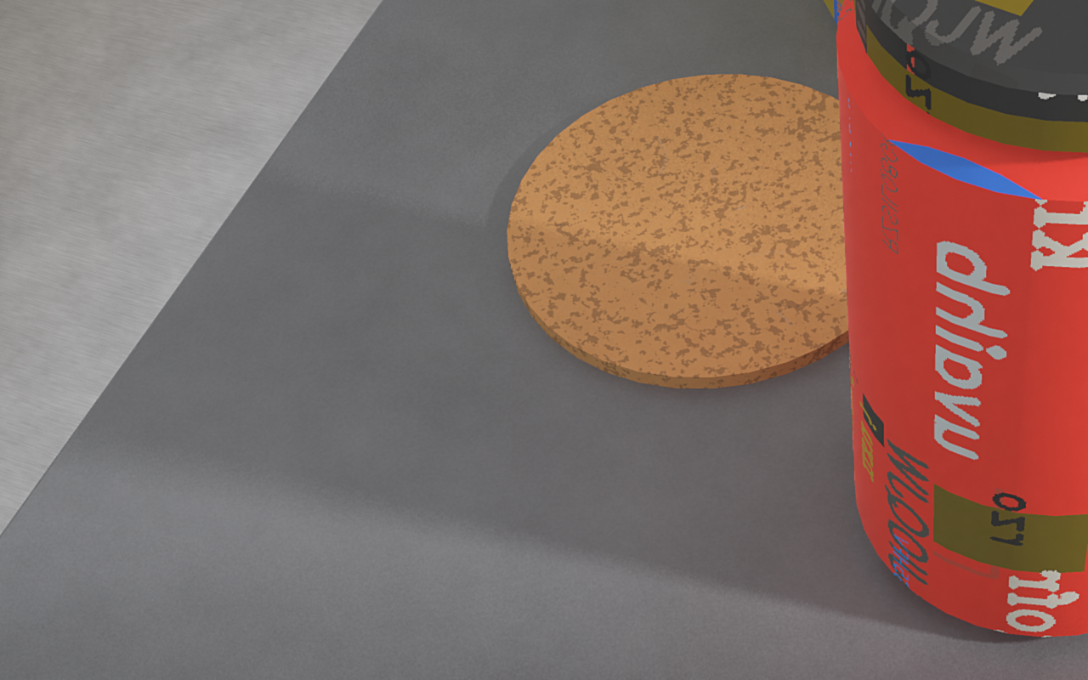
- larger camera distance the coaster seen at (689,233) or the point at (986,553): coaster seen at (689,233)
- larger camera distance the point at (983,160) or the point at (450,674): point at (450,674)
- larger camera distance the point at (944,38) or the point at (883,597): point at (883,597)
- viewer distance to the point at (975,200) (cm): 29
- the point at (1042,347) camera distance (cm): 30
